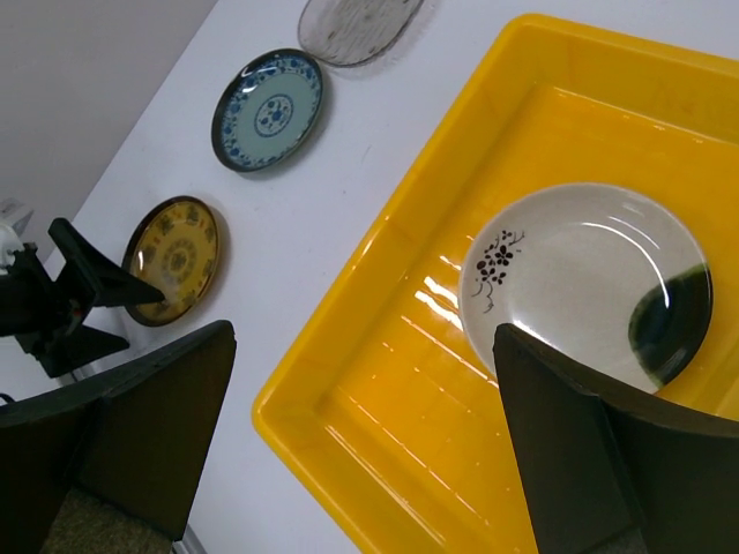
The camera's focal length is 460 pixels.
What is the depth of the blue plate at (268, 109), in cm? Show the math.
Physical span ≈ 15.1 cm
Edge pixels: (227, 167), (307, 55)
Span in the image = √((307 - 227)² + (167 - 55)²) = 138 px
Depth = focal length · physical span / span in the image = 460 · 15.1 / 138 = 50.3 cm
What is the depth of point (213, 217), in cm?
48.3
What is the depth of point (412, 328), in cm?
36.6
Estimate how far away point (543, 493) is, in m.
0.103
